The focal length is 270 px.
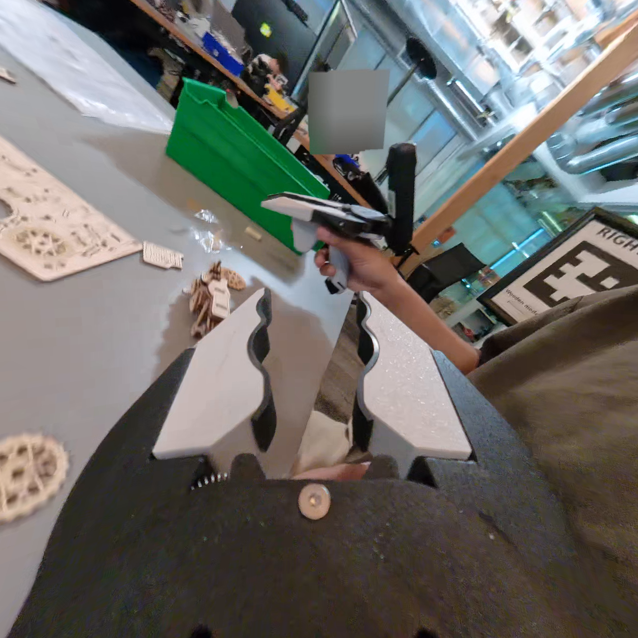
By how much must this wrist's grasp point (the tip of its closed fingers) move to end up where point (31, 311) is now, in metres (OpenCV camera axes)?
(-0.170, 0.010, 0.006)

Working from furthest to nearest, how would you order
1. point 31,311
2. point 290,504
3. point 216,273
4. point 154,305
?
point 216,273 > point 154,305 > point 31,311 > point 290,504

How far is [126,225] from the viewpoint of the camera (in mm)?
256

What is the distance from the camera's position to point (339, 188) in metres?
1.653

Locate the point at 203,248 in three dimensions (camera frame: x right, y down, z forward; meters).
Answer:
(-0.137, -0.084, 0.317)

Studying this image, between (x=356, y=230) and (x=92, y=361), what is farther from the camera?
(x=356, y=230)

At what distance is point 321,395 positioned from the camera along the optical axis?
1.461 meters

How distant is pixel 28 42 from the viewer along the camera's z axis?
0.350 meters

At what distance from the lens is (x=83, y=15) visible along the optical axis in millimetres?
1876

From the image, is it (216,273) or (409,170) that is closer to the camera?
(216,273)

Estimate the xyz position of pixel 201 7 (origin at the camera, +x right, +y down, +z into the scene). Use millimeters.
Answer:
(-873, -2323, 1994)

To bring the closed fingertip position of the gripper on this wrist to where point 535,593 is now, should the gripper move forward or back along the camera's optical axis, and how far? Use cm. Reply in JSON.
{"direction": "back", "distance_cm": 11.3}

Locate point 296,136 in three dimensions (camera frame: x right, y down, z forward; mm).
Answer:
(-124, -1005, 1476)

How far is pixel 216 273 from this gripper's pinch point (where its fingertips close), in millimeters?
139

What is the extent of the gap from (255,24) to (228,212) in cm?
654.9

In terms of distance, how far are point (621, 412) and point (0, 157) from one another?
1.694 ft

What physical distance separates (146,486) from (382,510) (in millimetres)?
48

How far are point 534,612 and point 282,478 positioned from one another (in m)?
0.186

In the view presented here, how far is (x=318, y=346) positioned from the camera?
35.2 cm

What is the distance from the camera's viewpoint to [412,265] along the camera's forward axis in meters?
2.864

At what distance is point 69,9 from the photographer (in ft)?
5.159

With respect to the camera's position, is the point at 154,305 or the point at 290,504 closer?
the point at 290,504

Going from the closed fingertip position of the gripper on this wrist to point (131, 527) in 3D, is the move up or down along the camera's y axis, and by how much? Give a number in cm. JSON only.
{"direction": "down", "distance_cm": 5.3}

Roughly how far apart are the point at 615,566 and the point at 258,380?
9.24 inches

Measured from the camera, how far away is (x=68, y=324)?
0.167 meters

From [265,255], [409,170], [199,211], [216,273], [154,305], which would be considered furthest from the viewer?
[265,255]

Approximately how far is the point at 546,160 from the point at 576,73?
0.806 meters
